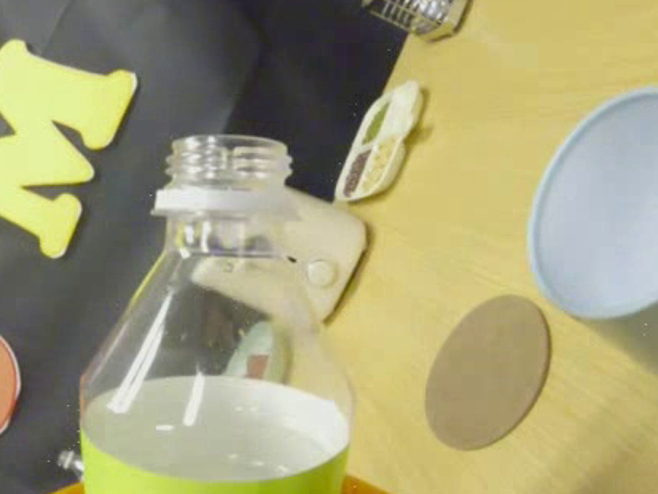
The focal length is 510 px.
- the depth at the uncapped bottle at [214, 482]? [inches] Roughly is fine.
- 3in
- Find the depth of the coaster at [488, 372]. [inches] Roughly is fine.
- 12in
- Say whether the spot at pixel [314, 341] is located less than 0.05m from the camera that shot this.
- No
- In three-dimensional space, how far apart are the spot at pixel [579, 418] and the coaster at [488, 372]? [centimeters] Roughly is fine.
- 9cm
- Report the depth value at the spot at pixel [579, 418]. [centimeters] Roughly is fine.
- 21cm
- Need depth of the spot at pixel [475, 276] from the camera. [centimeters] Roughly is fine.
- 37cm
